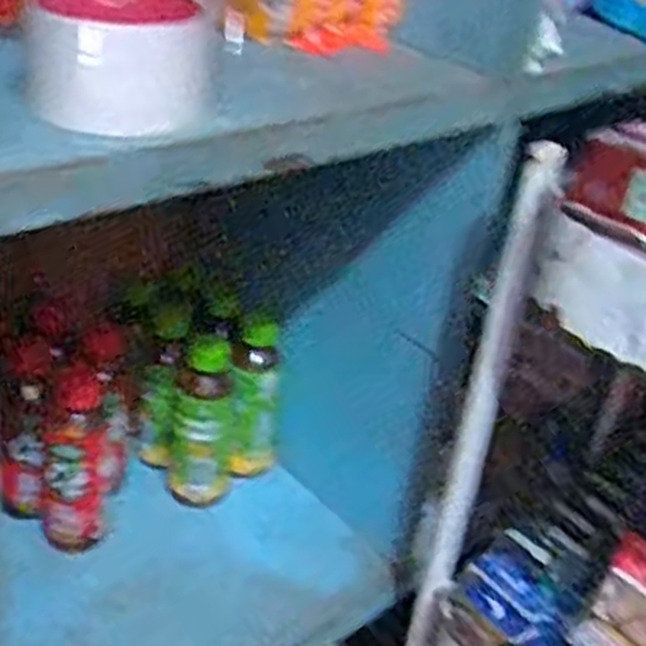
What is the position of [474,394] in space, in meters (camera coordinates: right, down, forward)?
(0.094, 0.044, 0.587)

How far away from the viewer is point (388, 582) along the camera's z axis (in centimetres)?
72.6

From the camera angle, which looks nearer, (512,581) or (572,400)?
(512,581)

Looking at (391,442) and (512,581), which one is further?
(391,442)

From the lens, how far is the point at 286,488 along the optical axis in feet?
2.507

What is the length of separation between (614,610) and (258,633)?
0.262 metres

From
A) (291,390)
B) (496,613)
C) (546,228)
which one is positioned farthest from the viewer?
(291,390)

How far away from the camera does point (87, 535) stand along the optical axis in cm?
69.8

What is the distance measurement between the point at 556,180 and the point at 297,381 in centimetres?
33.8

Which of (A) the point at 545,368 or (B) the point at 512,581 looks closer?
(B) the point at 512,581

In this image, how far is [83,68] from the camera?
0.381 metres

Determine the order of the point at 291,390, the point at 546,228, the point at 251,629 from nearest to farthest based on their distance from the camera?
the point at 546,228
the point at 251,629
the point at 291,390

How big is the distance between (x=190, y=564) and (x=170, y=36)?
44.5 centimetres

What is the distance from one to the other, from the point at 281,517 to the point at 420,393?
15.8 cm

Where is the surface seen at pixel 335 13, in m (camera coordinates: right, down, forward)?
(0.007, -0.184, 0.545)

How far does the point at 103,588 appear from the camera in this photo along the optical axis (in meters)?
0.684

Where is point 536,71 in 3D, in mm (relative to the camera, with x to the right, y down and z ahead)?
(129, -152, 561)

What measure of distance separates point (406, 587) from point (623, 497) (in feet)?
0.577

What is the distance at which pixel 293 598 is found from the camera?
0.713 m

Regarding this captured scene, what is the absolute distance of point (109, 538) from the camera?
706mm

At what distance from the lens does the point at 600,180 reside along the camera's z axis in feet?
1.475

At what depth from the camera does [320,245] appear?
0.697 meters

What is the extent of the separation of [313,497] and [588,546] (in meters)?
0.224
